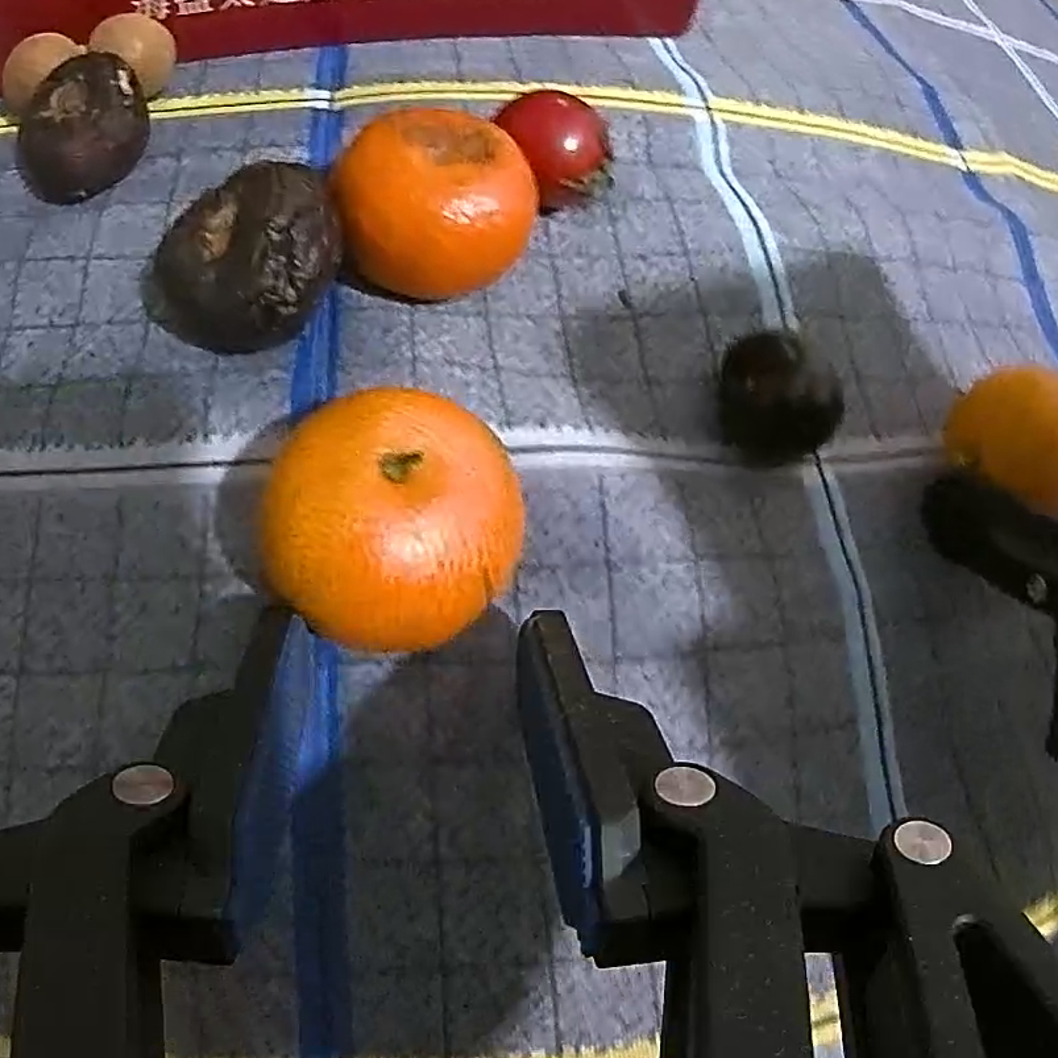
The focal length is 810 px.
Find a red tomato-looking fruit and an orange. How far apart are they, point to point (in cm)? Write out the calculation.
Red tomato-looking fruit: pixel (560, 132), depth: about 16.8 cm
Orange: pixel (391, 518), depth: about 11.1 cm
Gap across the image: about 8.4 cm
Depth gap = 16.8 - 11.1 = 5.7 cm
Total distance = sqrt(gap across the image^2 + depth gap^2) = sqrt(8.4^2 + 5.7^2) = 10.2 cm
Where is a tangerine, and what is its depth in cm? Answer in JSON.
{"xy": [1021, 428], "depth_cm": 13.1}
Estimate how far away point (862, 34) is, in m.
0.254
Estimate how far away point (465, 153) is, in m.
0.151
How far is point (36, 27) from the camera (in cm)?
18.6
